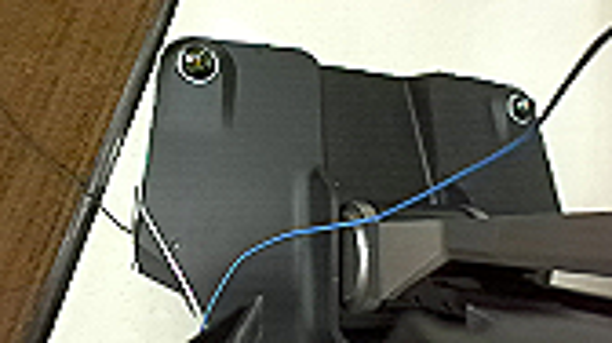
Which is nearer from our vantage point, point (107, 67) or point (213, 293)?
point (213, 293)

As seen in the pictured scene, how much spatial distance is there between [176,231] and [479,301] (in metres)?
0.306

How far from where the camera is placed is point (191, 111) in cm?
41.4

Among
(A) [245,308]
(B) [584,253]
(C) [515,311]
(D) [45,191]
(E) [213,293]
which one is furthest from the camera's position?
(D) [45,191]

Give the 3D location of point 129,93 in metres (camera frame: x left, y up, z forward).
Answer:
(0.359, 0.160, 0.672)

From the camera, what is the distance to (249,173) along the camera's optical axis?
1.341 feet

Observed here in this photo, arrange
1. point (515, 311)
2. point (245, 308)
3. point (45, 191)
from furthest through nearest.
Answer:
point (45, 191), point (515, 311), point (245, 308)

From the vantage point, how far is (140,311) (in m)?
0.592

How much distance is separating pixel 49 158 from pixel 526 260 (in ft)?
2.391

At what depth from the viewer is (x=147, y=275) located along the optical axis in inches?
14.68

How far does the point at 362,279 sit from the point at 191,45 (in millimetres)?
351

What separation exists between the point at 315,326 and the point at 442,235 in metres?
0.182

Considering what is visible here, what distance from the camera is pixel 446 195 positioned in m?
0.507

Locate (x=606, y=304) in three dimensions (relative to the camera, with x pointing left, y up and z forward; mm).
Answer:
(-217, -96, 238)

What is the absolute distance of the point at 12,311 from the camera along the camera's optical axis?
0.551 meters

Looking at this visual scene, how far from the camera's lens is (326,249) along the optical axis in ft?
1.202

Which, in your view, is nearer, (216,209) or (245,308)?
(245,308)

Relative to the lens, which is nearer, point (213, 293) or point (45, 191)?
point (213, 293)

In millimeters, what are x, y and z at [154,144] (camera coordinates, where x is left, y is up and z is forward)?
(180, 33, 393)

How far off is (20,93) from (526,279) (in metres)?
0.837

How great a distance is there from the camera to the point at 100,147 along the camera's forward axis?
640 mm

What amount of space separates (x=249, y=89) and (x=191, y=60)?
3.17 inches

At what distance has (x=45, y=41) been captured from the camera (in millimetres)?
645
